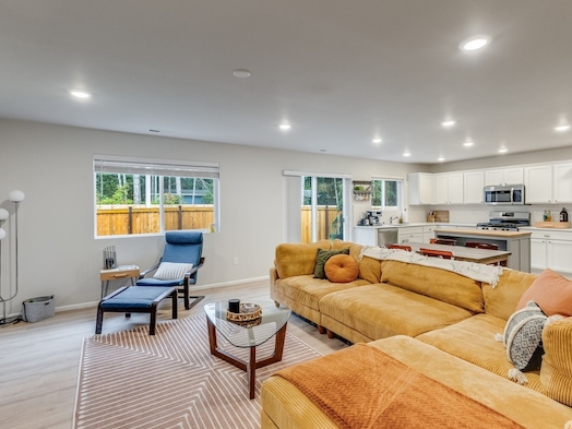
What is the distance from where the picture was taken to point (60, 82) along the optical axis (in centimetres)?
272

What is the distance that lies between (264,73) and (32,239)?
3673mm

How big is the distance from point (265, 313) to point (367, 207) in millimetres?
4823

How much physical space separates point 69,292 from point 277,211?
3.32 metres

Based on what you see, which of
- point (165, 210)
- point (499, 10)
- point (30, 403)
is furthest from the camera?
point (165, 210)

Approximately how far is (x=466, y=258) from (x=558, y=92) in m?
1.81

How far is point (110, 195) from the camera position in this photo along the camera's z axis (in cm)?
460

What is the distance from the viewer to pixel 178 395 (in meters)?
2.23

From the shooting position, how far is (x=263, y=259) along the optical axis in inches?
223

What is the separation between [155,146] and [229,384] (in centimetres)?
366

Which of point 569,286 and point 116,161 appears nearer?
point 569,286

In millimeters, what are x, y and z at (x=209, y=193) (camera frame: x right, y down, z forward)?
(-1286, -347, 5288)

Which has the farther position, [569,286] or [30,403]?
[30,403]

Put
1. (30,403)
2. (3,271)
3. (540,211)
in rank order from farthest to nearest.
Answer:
(540,211) > (3,271) > (30,403)

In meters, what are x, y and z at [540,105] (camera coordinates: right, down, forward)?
(2.74, -1.17, 3.25)

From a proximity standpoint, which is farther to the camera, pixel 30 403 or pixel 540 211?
pixel 540 211

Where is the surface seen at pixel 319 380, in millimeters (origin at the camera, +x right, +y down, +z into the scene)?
(165, 810, 1514)

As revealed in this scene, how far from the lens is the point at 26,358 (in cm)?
286

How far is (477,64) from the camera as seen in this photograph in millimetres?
2337

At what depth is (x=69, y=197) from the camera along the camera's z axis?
4.24 meters

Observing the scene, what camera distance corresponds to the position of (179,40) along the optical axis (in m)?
2.05

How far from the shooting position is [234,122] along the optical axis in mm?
3989

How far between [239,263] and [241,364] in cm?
296
